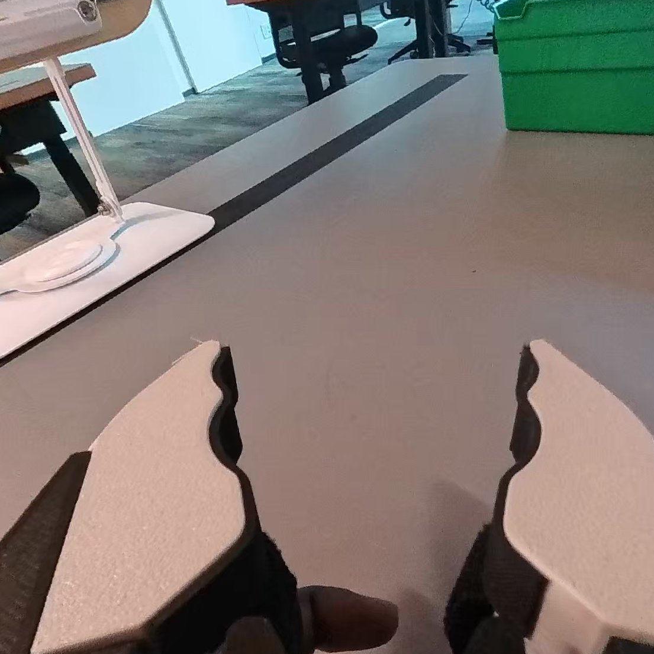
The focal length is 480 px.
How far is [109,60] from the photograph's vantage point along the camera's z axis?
442.2 cm

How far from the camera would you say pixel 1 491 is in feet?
0.815

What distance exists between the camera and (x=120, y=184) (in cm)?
328.0

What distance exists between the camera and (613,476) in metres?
0.074

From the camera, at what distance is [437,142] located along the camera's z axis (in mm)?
497

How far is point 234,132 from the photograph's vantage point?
12.045 feet

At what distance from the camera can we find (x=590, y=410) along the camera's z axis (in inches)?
3.55

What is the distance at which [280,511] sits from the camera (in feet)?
0.639

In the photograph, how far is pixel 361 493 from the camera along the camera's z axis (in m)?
0.191

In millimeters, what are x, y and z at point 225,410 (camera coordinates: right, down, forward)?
(-20, 18, 99)
